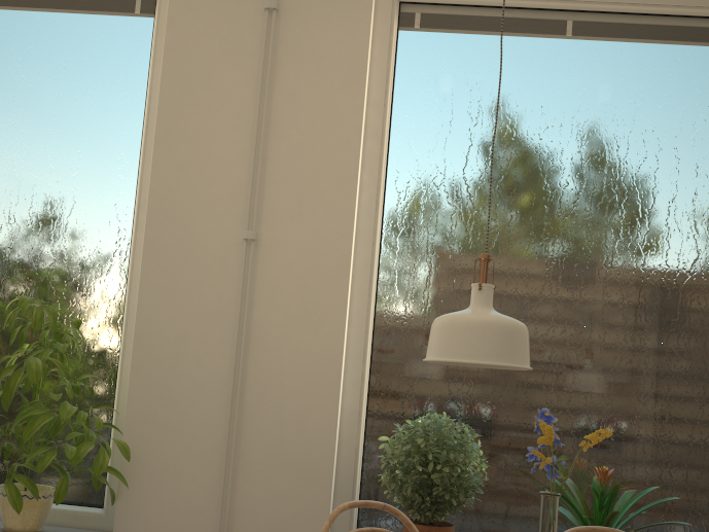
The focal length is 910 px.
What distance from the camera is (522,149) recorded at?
3.52 meters

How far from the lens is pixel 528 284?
11.3ft

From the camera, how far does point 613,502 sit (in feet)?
10.1

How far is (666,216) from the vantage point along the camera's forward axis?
3.47m

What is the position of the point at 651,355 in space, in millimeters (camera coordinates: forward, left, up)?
(3405, -1093, -331)

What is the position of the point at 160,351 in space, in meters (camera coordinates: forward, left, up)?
(3.30, 0.71, -0.31)

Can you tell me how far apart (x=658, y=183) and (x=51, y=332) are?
7.55ft

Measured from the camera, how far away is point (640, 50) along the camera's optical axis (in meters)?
3.56

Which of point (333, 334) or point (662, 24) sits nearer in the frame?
point (333, 334)

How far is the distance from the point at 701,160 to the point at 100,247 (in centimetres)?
231

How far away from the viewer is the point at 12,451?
345 centimetres

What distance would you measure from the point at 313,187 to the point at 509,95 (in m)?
0.85

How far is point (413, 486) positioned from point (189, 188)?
134 centimetres

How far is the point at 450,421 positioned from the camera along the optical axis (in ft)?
10.4

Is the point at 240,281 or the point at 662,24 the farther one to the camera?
the point at 662,24

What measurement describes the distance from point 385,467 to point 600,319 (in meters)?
0.97

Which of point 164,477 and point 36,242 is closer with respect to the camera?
point 164,477

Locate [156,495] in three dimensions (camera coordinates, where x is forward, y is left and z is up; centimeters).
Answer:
(323, 71, -83)

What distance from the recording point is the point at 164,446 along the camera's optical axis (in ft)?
10.7

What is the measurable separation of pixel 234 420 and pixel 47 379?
797mm

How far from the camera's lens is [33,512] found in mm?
3147
